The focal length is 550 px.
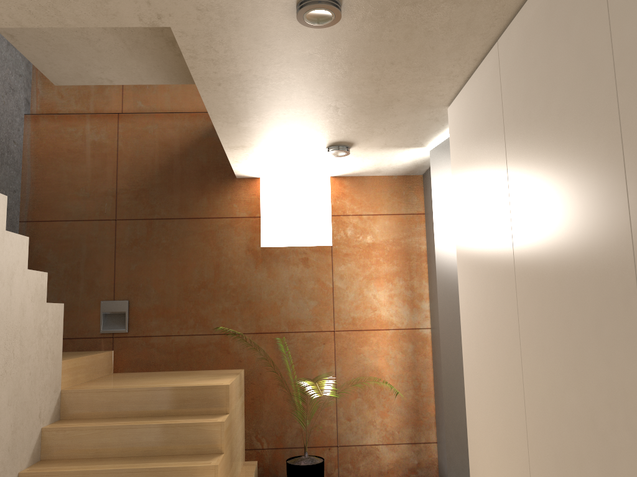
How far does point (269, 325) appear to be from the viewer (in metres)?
4.55

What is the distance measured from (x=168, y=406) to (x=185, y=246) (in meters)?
1.52

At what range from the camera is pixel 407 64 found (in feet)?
8.65

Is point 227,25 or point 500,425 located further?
point 500,425

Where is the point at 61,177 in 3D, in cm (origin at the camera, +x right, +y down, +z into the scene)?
(-216, -51, 465)

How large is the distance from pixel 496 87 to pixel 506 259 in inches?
29.8

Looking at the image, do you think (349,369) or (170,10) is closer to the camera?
(170,10)

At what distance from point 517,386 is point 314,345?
8.06 feet

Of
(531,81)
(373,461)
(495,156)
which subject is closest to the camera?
(531,81)

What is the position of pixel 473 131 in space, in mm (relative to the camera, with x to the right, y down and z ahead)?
(768, -528, 2730)

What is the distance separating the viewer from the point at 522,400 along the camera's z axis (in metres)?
2.20

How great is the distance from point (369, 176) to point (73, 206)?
8.24 feet

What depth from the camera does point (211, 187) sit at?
4.69m

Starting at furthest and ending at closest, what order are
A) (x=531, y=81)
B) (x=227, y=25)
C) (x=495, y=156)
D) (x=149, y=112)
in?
1. (x=149, y=112)
2. (x=495, y=156)
3. (x=227, y=25)
4. (x=531, y=81)

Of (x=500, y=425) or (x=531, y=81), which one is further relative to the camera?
(x=500, y=425)

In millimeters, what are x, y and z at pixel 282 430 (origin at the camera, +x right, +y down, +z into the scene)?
(-288, 1545, 4441)

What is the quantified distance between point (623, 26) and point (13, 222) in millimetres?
4493

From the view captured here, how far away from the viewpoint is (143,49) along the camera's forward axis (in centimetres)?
304

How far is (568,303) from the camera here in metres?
1.82

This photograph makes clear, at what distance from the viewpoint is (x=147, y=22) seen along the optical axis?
2.20 m

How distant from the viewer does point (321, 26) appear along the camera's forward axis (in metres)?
2.19

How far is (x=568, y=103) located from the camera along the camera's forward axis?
5.86 ft

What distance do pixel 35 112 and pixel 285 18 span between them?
3.52 metres
